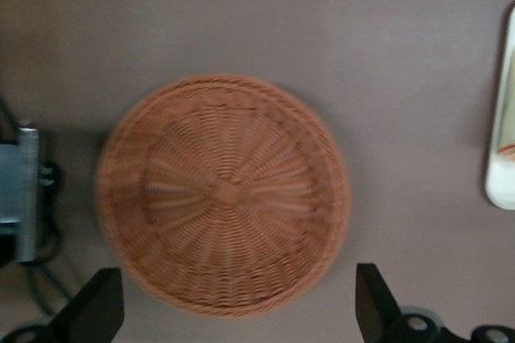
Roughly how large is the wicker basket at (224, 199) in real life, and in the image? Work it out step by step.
Real size ≈ 29.3 cm
Edges: (97, 195), (350, 195)
Size in pixels = 350 - 97 = 253 px
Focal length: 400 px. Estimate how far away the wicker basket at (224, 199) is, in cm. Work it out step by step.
Depth = focal length * real size / size in pixels = 400 * 29.3 / 253 = 46.3 cm
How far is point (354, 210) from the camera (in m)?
0.519
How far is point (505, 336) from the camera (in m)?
0.097
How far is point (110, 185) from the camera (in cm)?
46.5
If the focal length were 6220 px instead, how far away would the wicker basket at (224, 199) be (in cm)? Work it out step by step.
Depth = focal length * real size / size in pixels = 6220 * 29.3 / 253 = 720.3 cm
